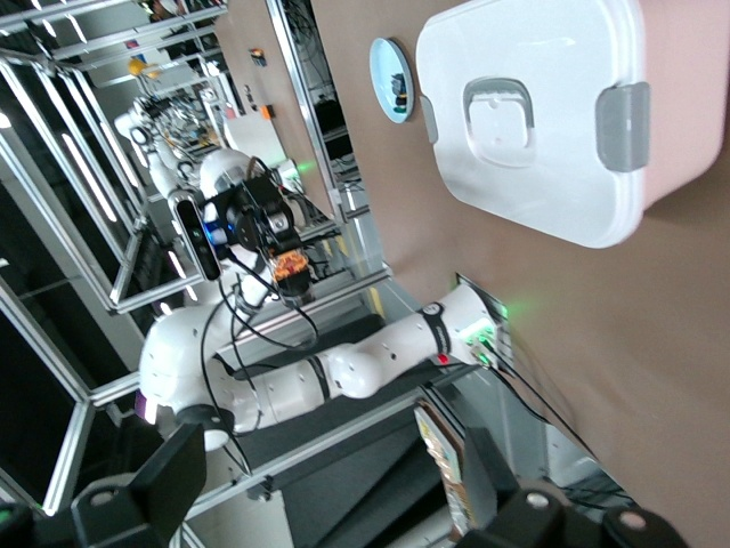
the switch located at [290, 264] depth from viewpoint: 469 mm
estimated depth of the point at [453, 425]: 1902 mm
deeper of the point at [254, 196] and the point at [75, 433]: the point at [75, 433]
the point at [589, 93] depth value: 350 mm
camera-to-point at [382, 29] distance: 969 mm
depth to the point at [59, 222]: 1967 mm
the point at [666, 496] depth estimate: 701 mm
